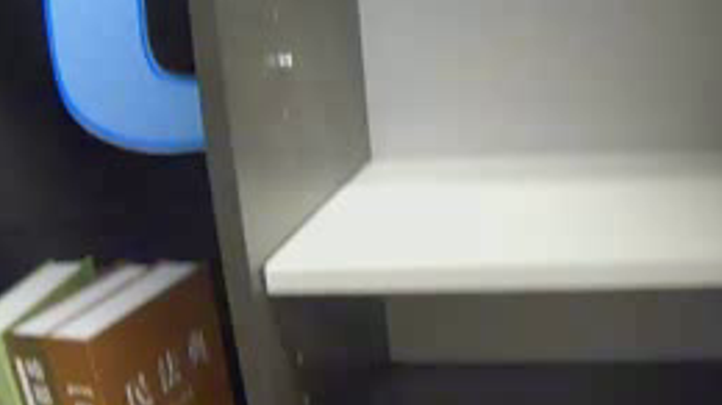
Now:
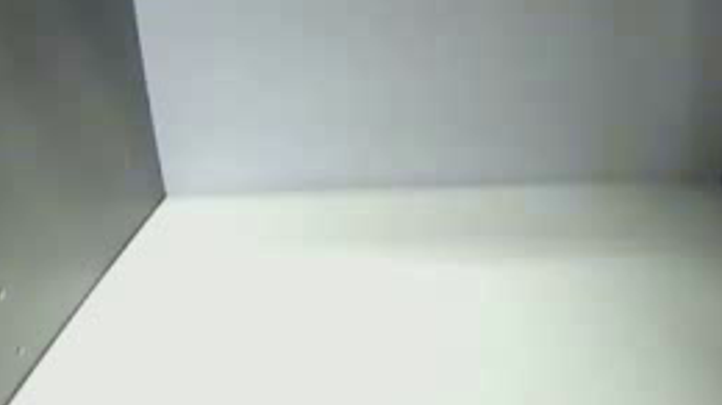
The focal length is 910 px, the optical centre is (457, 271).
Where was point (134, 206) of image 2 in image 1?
[354, 158]
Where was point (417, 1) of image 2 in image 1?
[574, 9]
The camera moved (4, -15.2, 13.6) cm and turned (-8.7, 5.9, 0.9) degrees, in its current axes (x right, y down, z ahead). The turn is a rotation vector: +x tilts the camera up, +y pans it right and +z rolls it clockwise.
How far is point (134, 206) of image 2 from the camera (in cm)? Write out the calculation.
Same point in image 1: (354, 158)
Lens distortion: too large to triangulate
Depth ≈ 49.4 cm
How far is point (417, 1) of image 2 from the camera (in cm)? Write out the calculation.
Same point in image 1: (574, 9)
Lens distortion: too large to triangulate
Depth ≈ 48.9 cm
